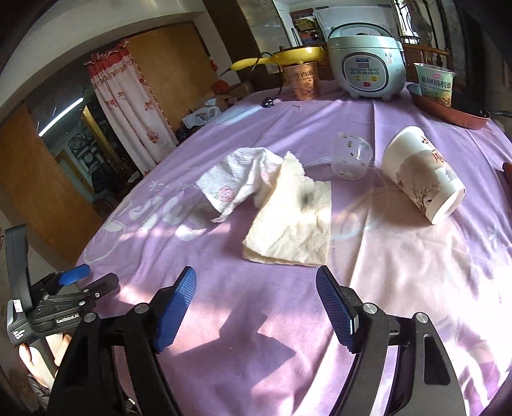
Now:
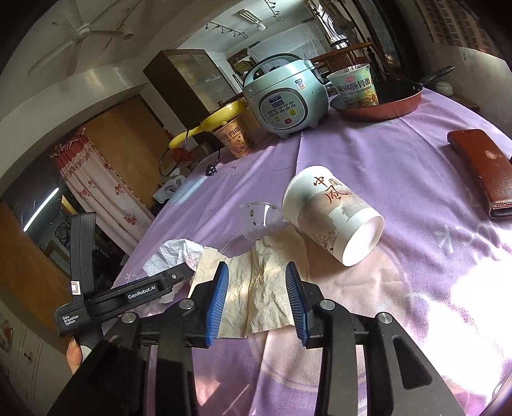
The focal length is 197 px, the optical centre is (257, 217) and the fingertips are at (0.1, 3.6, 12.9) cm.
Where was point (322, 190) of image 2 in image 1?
[429, 149]
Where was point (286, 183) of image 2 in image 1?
[363, 135]
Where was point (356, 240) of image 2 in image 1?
[447, 202]
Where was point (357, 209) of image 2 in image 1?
[454, 177]
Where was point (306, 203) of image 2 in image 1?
[415, 153]
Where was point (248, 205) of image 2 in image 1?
[345, 136]
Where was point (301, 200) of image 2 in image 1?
[410, 150]
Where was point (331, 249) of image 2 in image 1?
[428, 201]
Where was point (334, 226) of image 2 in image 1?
[438, 182]
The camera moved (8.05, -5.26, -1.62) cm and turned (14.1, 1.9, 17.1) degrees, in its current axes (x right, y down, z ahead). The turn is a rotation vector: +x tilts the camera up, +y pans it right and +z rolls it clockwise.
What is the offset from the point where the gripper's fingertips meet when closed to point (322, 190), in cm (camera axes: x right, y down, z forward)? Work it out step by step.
In image 1: (429, 149)
Lens distortion: too large to triangulate
Depth ≈ 16.2 cm
Right of the camera ≈ 5.6 cm
Down from the camera ≈ -2.3 cm
From the fingertips = (right, down, depth) - fingertips = (5.6, -2.3, 16.2) - (0.1, 3.6, 12.9) = (5.5, -5.9, 3.3) cm
Between the fingers? no
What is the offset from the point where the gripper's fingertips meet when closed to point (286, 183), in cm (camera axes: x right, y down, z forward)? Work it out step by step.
In image 1: (363, 135)
Lens distortion: too large to triangulate
Depth ≈ 32.5 cm
Right of the camera = (x - centre x) · depth / focal length = (286 - 257) · 32.5 / 197 = 4.8 cm
Down from the camera = (y - centre y) · depth / focal length = (183 - 217) · 32.5 / 197 = -5.6 cm
From the fingertips = (right, down, depth) - fingertips = (4.8, -5.6, 32.5) - (0.1, 3.6, 12.9) = (4.7, -9.2, 19.6) cm
Between the fingers? no
